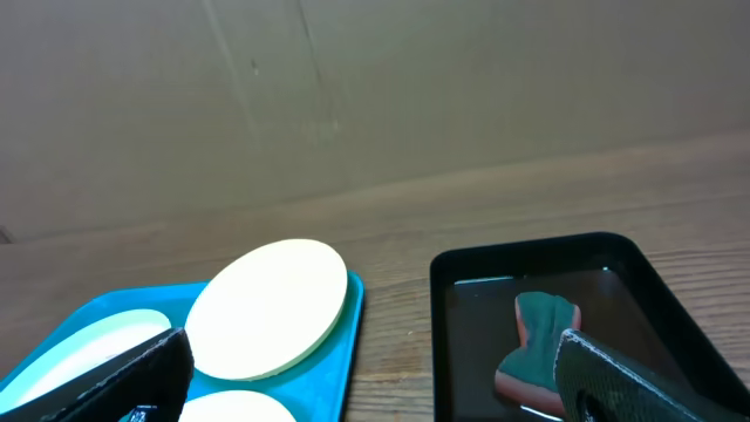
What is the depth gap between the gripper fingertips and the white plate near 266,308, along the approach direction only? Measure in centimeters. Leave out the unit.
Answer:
27.3
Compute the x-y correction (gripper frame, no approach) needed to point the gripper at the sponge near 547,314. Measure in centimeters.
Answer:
right by 14.3 / down by 13.6
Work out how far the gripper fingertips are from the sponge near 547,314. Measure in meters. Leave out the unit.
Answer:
0.264
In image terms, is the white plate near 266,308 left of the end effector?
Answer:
Yes.
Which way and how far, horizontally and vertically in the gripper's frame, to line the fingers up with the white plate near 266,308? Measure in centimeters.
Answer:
left by 12.1 / down by 21.1
